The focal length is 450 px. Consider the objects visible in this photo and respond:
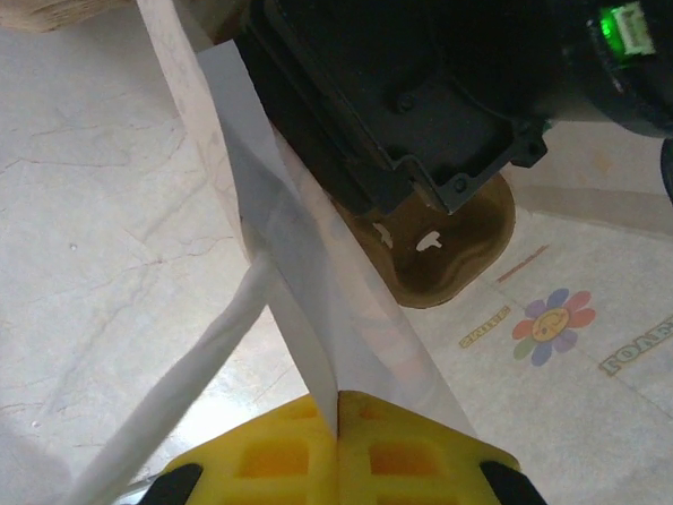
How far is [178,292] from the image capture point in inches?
12.16

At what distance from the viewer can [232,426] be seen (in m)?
0.334

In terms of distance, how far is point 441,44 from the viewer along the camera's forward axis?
3.47 inches

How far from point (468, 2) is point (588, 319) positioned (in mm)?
416

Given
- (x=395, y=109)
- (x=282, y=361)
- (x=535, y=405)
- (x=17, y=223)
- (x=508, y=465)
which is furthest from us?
(x=535, y=405)

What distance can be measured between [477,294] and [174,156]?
10.28 inches

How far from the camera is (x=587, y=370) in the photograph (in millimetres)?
423

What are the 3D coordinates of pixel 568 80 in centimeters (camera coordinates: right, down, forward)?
(3.9, -2.9, 7.3)

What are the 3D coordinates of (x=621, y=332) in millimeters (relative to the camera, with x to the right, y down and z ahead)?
(276, 77, 427)

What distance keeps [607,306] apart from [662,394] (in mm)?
122

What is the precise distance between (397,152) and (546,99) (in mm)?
30

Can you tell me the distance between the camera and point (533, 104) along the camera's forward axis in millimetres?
87

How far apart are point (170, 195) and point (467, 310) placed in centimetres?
25.0

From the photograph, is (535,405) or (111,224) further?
(535,405)

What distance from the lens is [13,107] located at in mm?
265

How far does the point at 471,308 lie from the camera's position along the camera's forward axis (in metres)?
0.374

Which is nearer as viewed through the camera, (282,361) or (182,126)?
(182,126)

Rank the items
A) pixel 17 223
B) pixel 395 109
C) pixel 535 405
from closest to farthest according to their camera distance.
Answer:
pixel 395 109 < pixel 17 223 < pixel 535 405

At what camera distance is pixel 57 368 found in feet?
0.965

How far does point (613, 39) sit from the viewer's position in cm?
6.1

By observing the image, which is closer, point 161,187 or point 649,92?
point 649,92

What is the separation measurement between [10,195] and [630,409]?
1.847ft

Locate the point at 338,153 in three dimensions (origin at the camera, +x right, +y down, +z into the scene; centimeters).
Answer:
(0.1, -2.6, 11.8)
